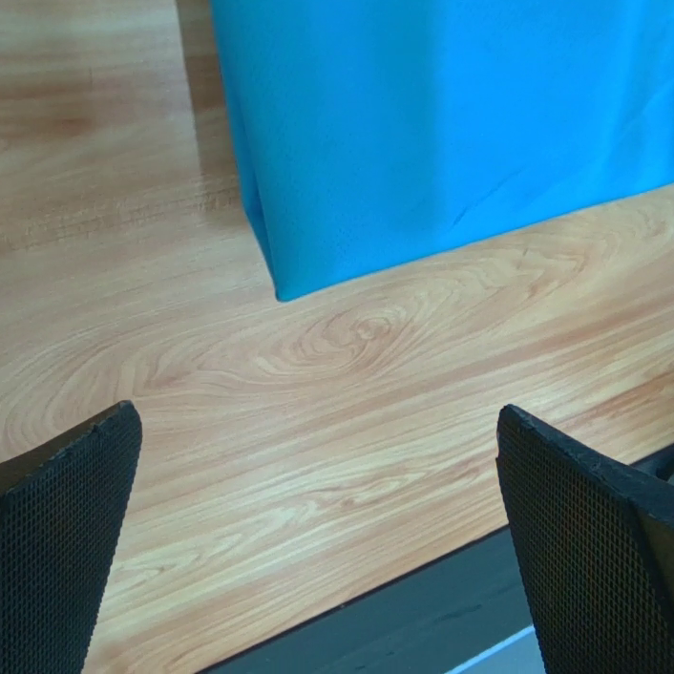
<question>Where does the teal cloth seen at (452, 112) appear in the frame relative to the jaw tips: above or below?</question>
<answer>Above.</answer>
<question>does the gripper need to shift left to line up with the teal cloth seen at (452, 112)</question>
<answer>No.</answer>
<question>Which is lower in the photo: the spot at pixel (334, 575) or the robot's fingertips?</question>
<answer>The spot at pixel (334, 575).</answer>
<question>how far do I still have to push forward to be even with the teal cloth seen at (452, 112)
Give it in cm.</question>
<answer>~8.6cm.</answer>
